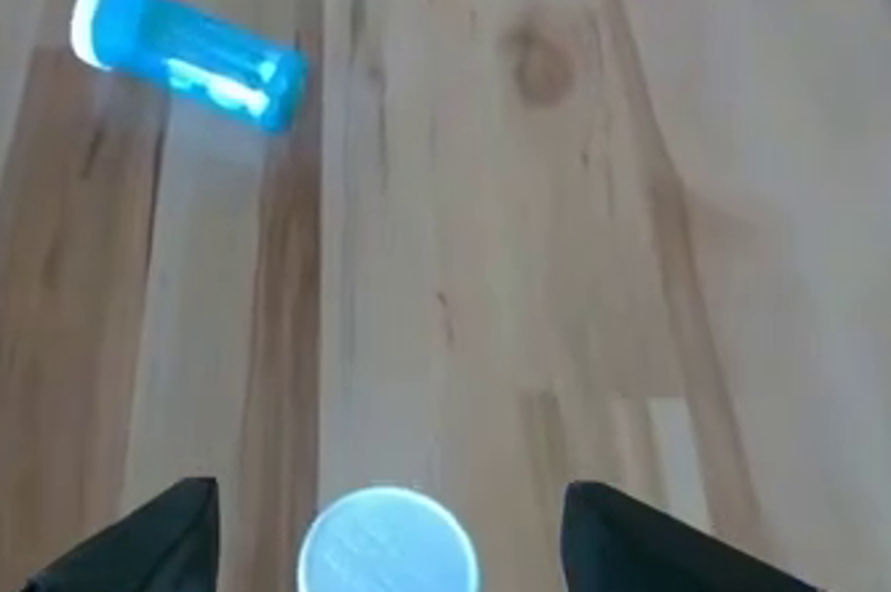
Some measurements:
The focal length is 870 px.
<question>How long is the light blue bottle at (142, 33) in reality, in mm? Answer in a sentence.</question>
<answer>The physical length of the light blue bottle at (142, 33) comes to roughly 66 mm.</answer>
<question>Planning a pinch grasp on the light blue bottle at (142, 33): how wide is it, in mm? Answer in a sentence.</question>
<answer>The light blue bottle at (142, 33) has a width of 23 mm.</answer>
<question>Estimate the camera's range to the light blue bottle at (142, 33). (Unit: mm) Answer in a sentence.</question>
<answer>The z-distance from the camera to the light blue bottle at (142, 33) is 240 mm.</answer>
